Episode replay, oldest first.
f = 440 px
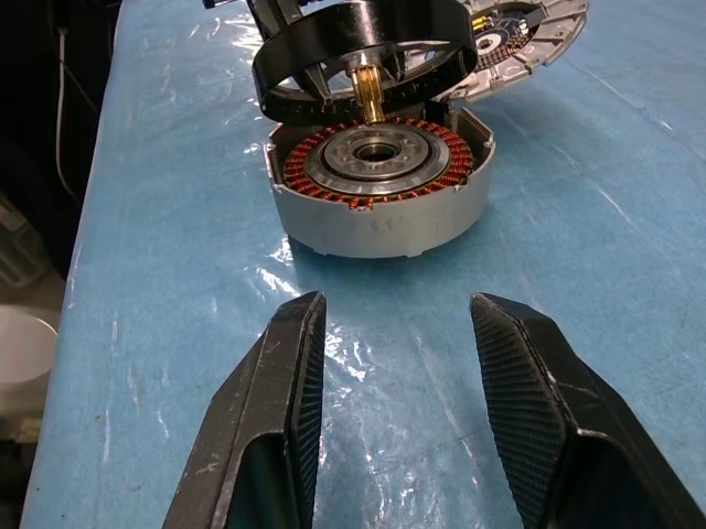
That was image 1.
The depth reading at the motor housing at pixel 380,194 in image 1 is 0.156 m.
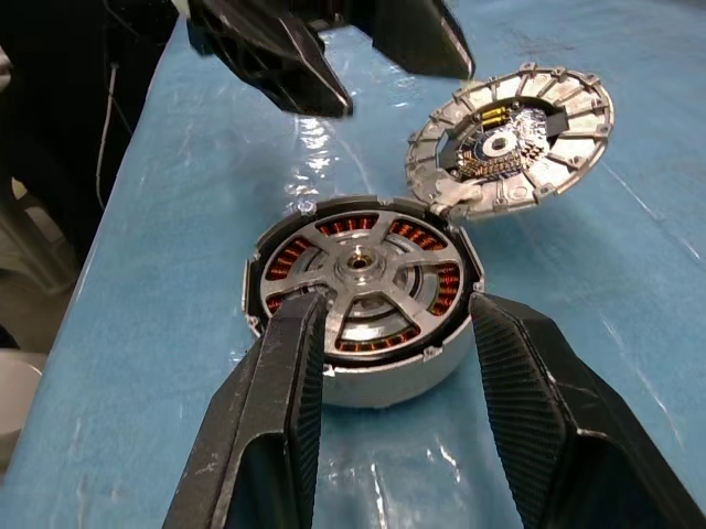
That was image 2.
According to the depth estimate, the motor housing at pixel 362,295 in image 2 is 0.162 m from the camera.
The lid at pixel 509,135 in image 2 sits 0.200 m from the camera.
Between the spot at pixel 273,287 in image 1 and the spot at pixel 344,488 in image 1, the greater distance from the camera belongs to the spot at pixel 273,287 in image 1.
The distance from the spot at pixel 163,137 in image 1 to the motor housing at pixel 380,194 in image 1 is 0.172 m.
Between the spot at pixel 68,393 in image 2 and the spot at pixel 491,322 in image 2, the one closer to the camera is the spot at pixel 491,322 in image 2.
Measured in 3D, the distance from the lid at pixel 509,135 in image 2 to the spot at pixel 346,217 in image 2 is 0.084 m.
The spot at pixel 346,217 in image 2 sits 0.194 m from the camera.
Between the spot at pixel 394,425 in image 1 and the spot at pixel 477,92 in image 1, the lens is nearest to the spot at pixel 394,425 in image 1.
